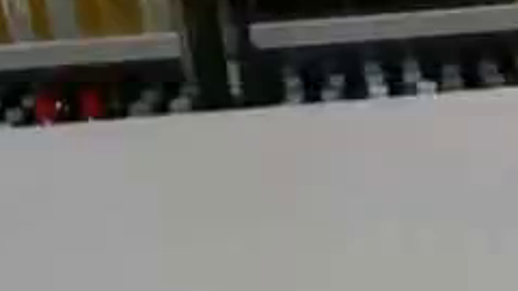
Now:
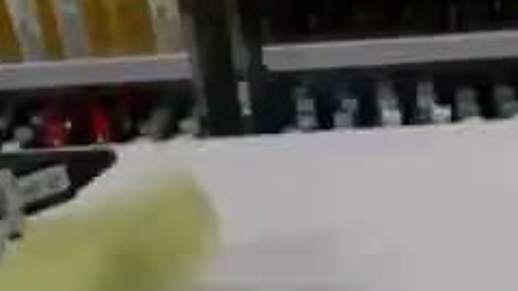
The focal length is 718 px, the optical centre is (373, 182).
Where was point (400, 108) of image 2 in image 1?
[386, 84]
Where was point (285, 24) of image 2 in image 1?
[272, 2]
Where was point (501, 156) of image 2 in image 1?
[486, 124]
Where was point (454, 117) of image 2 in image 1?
[439, 92]
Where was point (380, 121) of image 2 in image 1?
[367, 97]
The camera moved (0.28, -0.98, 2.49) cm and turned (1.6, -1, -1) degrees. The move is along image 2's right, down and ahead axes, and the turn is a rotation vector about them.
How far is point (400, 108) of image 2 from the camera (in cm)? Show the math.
Same point in image 1: (386, 84)
Lens distortion: small
With the camera's turn undone = (386, 84) rotated by (-1.6, 1, 1) degrees = (400, 105)
Parallax in y = 105 - 108 = -3 px, too small to triangulate
Estimated depth ≈ 125.7 cm
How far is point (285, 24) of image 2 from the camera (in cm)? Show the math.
Same point in image 1: (272, 2)
Lens distortion: small
With the camera's turn undone = (272, 2) rotated by (-1.6, 1, 1) degrees = (288, 22)
Parallax in x = 288 - 285 = 3 px, too small to triangulate
Estimated depth ≈ 113.2 cm
